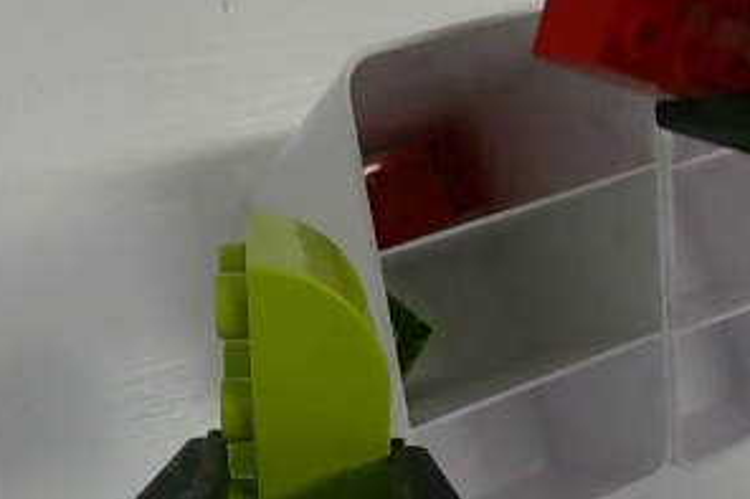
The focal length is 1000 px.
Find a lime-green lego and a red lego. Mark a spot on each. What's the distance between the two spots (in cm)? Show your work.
Lime-green lego: at (305, 360), depth ≈ 14.1 cm
Red lego: at (654, 6), depth ≈ 20.5 cm
Offset across the image ≈ 10.0 cm
Depth offset = 20.5 - 14.1 = 6.4 cm
Total distance = √(offset across the image² + depth offset²) = √(10.0² + 6.4²) = 11.9 cm
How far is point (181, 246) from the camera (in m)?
0.36
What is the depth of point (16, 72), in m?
0.35
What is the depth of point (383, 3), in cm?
39.4
